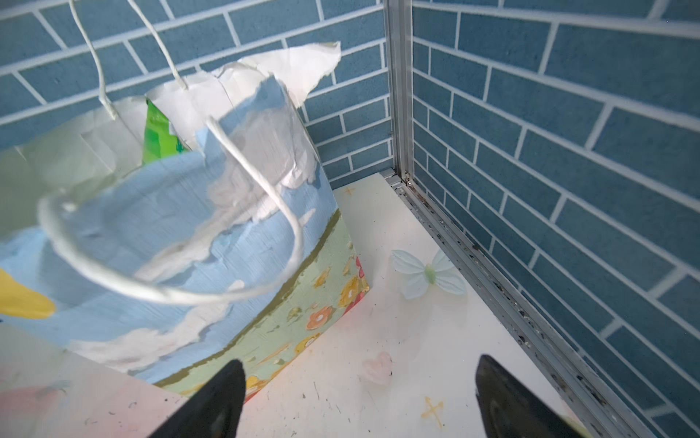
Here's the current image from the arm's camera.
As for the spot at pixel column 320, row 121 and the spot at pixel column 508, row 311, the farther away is the spot at pixel column 320, row 121.
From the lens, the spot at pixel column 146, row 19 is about 0.300 m away.
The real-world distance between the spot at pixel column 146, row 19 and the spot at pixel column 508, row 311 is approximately 0.571 m.
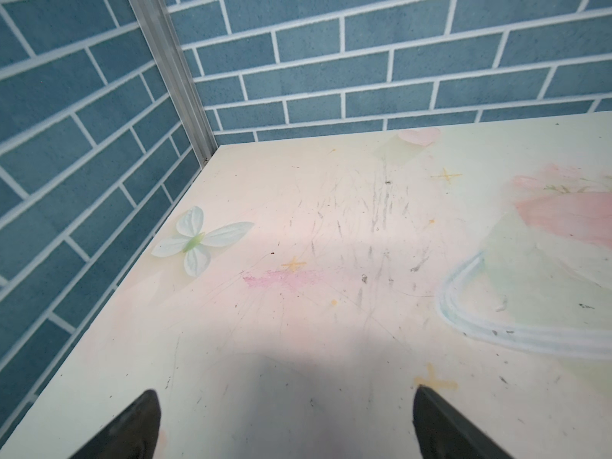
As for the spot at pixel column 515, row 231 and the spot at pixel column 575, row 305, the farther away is the spot at pixel column 515, row 231.
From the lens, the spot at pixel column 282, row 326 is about 0.197 m away.
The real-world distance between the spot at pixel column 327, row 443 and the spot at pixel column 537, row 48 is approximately 0.430 m.
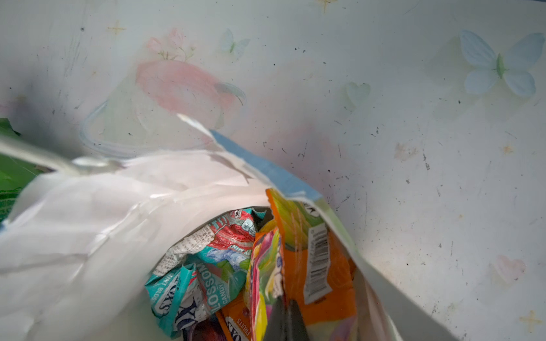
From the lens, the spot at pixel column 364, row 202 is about 0.305 m away.
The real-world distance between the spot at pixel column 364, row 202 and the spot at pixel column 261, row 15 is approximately 0.302 m.
